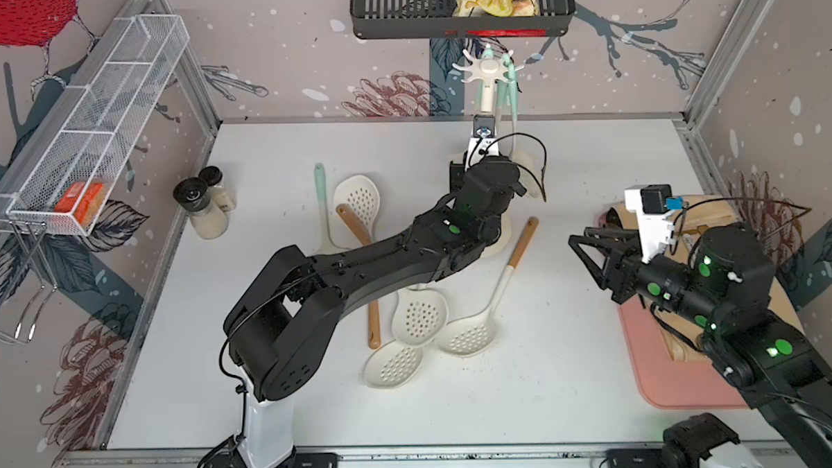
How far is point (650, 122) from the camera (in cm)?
123.3
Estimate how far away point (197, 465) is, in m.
0.753
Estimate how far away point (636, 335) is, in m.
0.883
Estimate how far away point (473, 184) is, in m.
0.639
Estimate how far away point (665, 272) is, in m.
0.602
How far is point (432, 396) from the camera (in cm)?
82.9
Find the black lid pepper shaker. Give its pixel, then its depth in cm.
(191, 193), 95.7 cm
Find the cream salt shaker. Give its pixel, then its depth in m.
(223, 200), 1.032 m
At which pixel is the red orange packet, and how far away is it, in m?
(84, 200), 0.668 m
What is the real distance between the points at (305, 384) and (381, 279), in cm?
13.1
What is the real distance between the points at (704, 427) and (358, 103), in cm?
93.9
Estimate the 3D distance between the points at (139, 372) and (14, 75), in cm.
51.8
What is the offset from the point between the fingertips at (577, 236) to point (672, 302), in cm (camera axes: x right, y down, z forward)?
7.8, 6.1, -11.3
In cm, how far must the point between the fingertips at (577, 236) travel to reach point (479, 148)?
18.4
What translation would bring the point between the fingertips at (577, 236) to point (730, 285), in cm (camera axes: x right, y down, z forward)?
10.4, 2.4, -18.2
